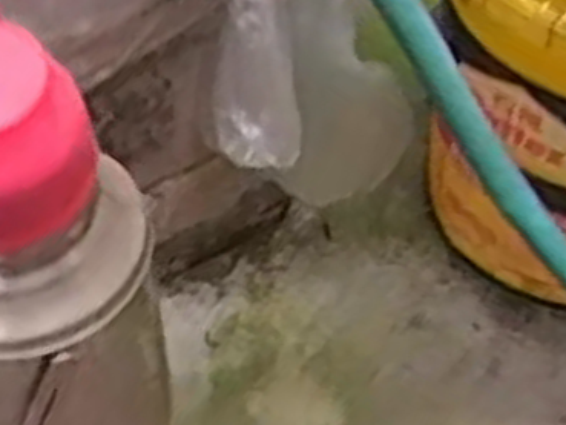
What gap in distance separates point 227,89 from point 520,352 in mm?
367

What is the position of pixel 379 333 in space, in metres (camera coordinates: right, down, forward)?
(0.086, 0.107, 1.040)

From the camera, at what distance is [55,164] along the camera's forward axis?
25.31 inches

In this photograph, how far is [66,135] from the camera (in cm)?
64.4

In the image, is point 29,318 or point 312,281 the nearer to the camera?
point 29,318

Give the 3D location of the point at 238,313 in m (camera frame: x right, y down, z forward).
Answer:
(-0.040, 0.090, 1.059)

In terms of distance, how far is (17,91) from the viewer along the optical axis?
609 mm

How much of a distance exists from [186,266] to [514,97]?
363mm

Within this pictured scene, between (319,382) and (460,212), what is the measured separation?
0.651 feet

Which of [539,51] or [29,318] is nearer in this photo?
[29,318]

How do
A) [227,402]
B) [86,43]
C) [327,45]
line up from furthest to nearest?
[227,402] > [327,45] > [86,43]

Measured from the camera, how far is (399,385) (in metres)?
1.01

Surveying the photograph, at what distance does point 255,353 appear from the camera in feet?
3.37

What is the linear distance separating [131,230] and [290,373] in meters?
0.34

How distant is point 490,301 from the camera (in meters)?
1.05

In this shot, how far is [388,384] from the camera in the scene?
1019 mm

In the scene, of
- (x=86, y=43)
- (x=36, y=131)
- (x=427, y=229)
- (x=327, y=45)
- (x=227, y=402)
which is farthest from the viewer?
(x=427, y=229)

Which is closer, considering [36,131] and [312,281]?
[36,131]

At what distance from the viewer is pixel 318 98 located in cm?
90.3

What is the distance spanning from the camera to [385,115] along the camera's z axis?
91.5 cm

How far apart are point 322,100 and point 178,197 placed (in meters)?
0.18

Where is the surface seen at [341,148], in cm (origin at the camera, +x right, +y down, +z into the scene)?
(4.7, -5.2, 92.8)

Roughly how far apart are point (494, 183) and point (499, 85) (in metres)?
0.08
